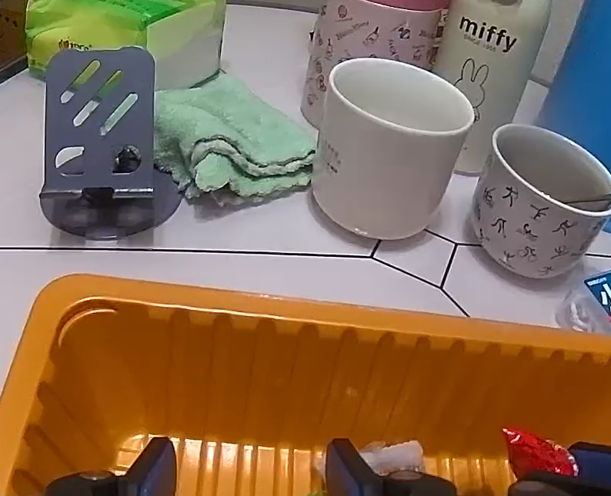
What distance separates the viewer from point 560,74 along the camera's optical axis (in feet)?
1.334

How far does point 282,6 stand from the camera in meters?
0.623

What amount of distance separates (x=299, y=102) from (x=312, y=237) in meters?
0.157

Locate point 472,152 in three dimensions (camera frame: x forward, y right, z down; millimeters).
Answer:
(400, 120, -70)

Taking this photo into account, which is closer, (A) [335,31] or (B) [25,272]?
(B) [25,272]

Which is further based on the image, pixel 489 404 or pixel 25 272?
pixel 25 272

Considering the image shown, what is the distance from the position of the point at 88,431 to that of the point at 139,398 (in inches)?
1.05

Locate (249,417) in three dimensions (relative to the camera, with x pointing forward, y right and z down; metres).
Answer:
(0.228, -0.023, 0.070)

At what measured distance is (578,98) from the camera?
15.23 inches

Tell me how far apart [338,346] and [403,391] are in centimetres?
3.7

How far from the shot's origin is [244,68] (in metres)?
0.485

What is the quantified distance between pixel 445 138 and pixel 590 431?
16.3 cm

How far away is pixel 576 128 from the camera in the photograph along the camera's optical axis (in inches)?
15.56

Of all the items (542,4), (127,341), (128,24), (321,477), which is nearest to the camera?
(127,341)

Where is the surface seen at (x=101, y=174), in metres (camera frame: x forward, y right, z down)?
(0.288, -0.106, -0.040)

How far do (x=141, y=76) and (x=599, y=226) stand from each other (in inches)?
10.51

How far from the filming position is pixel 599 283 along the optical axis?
31.0 centimetres

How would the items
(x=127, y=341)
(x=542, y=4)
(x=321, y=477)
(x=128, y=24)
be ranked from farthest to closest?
(x=128, y=24), (x=542, y=4), (x=321, y=477), (x=127, y=341)

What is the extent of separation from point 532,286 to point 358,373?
17.9cm

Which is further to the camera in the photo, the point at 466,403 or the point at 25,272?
the point at 25,272

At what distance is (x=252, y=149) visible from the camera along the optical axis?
0.355 meters

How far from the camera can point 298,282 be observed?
31.5cm

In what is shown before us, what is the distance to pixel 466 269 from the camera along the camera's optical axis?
34.6cm
